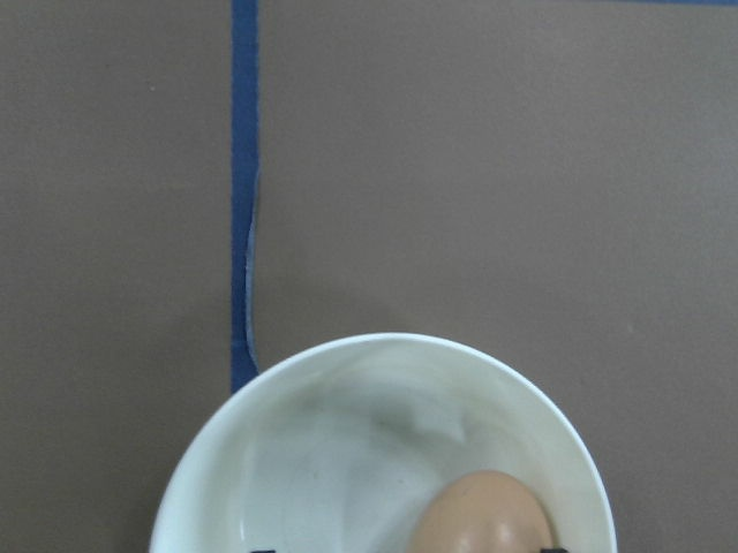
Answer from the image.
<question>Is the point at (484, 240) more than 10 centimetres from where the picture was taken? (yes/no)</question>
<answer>Yes</answer>
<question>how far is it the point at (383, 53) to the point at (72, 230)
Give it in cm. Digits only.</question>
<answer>13.0</answer>
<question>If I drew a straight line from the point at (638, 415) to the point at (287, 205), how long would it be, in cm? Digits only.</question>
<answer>15.1</answer>
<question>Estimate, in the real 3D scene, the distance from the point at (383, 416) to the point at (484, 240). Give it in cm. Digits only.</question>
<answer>7.4</answer>
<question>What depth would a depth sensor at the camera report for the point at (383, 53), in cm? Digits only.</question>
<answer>20.4</answer>
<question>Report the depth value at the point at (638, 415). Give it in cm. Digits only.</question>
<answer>19.9</answer>
